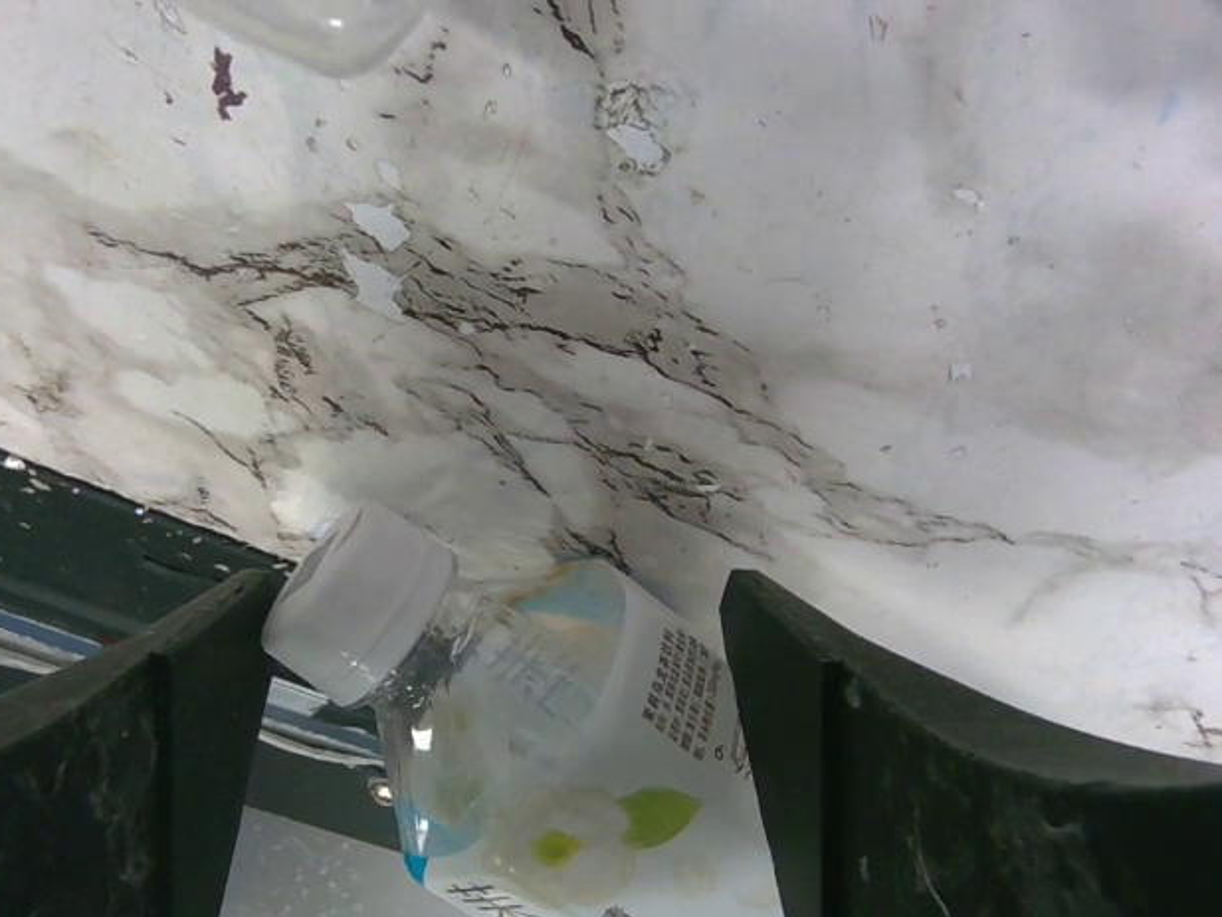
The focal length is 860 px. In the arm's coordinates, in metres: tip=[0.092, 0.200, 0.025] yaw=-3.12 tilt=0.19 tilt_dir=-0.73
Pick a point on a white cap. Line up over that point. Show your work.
White cap: pixel (359, 599)
Going straight down, the gripper lands at: (497, 586)
Error right in the picture ≈ -0.018 m
Error up in the picture ≈ 0.015 m
Picture right, in the arm's axes = (cos(yaw), sin(yaw)) = (cos(-3.12), sin(-3.12)) = (-1.000, -0.022)
Picture up, in the arm's axes = (-sin(yaw), cos(yaw)) = (0.022, -1.000)
Move = error right · picture right + error up · picture up = -0.018 · (-1.000, -0.022) + 0.015 · (0.022, -1.000) = (0.018, -0.015) m
Target = tip + move = (0.092, 0.200) + (0.018, -0.015) = (0.110, 0.185) m
Distance to move = √(0.018² + (-0.015)²) = 0.023 m
Lined up already (within 0.02 m)? 0.023 ≥ 0.02, so no
